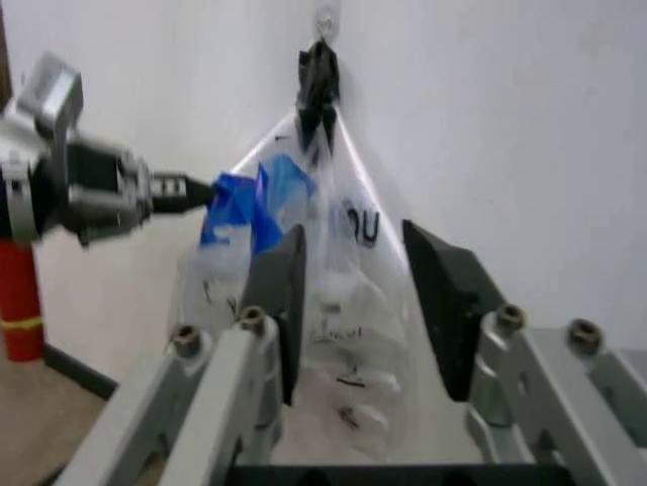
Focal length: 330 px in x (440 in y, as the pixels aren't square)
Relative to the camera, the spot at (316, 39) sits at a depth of 47cm.
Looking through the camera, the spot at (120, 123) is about 64cm away.
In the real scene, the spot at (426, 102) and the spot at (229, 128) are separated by 31cm, point to point.
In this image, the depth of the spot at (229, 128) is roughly 55cm.
